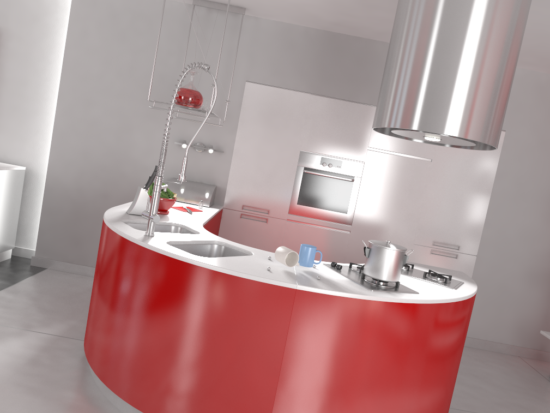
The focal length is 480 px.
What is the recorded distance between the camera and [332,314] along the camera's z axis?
2.11 metres

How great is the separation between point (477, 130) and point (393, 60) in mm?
549

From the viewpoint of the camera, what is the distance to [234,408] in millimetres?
2148

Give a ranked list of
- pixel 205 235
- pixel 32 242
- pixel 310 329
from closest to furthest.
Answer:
pixel 310 329 < pixel 205 235 < pixel 32 242

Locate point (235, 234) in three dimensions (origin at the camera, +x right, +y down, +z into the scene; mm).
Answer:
(-364, 258, 4486)

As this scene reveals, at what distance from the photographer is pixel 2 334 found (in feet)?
9.93

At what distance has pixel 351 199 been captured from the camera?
4456 mm

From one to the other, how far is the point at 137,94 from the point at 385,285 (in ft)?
9.94

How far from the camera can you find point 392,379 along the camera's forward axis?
225 cm

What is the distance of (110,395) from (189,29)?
2970 mm

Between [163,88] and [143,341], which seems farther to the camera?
[163,88]

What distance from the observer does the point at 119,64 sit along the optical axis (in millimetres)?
4342

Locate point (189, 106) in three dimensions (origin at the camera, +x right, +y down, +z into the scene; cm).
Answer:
(-60, -70, 339)

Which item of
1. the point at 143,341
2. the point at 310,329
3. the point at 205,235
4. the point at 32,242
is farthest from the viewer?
the point at 32,242

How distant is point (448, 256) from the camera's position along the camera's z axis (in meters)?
4.50

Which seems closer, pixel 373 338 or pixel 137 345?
pixel 373 338

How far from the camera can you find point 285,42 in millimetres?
4320

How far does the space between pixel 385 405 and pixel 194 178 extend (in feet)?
9.12

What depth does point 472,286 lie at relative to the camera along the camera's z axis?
2.83 metres

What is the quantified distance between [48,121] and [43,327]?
2195mm

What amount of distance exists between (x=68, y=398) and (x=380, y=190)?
3.04 m

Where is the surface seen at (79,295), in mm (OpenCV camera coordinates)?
(-1603, 730, 3971)

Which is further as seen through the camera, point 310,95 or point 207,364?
point 310,95
